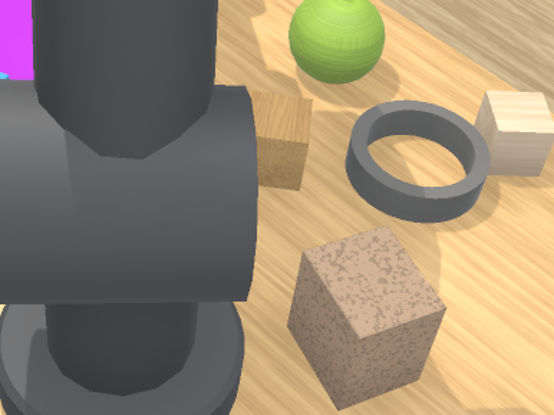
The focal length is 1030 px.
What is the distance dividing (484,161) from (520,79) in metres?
0.422

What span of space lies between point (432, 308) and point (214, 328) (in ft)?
0.390

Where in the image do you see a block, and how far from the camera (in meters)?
[515, 131], 0.699 meters

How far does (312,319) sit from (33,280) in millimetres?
189

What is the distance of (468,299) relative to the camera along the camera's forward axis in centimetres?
64.7

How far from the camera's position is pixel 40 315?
55.8 centimetres

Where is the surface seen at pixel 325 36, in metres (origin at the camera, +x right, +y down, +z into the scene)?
(0.034, -0.120, 0.730)

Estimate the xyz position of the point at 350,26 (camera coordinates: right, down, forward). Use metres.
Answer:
(0.052, -0.127, 0.729)

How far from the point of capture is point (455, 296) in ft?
2.125

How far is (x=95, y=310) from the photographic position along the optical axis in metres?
0.480

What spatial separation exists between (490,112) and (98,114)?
368mm

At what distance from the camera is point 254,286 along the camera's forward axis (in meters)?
0.634

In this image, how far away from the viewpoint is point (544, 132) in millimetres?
702

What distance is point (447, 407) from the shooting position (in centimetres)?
59.0

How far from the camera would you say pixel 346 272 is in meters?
0.557
